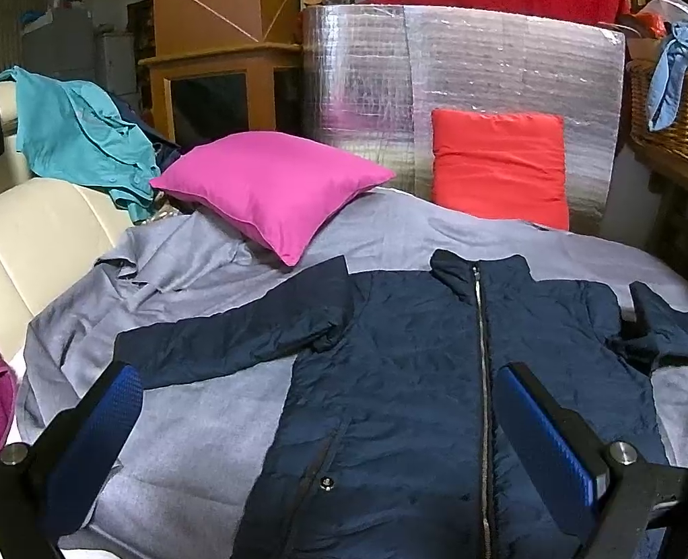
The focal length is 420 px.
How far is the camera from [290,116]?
3.857ft

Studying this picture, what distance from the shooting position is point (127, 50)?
3.570 metres

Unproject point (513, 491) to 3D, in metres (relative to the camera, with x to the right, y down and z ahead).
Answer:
(0.167, 0.209, 0.343)

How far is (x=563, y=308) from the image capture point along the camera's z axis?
576mm

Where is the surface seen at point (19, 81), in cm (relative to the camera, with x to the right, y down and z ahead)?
(-66.8, -39.9, 58.3)

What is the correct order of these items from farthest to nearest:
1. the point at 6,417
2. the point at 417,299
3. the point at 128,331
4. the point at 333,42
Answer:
the point at 333,42, the point at 417,299, the point at 128,331, the point at 6,417

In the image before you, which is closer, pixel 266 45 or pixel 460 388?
pixel 460 388

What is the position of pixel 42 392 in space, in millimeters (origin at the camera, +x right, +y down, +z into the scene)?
(-359, 147, 388)

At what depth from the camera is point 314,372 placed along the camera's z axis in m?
0.491

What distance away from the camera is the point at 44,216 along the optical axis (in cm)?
59.8

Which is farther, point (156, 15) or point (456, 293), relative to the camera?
point (156, 15)

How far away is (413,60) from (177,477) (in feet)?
3.759

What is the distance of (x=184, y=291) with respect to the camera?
26.92 inches

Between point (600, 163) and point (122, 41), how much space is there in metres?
4.583

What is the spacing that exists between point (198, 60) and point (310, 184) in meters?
0.584

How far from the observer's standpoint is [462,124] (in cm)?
107.7

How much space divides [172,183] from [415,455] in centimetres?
67.4

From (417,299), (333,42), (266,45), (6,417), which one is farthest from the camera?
(333,42)

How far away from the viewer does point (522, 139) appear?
102.5 cm

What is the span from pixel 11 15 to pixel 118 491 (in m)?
4.352

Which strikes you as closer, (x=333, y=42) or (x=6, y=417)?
(x=6, y=417)

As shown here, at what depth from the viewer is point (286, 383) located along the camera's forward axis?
48.9 centimetres

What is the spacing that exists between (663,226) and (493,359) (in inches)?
41.19
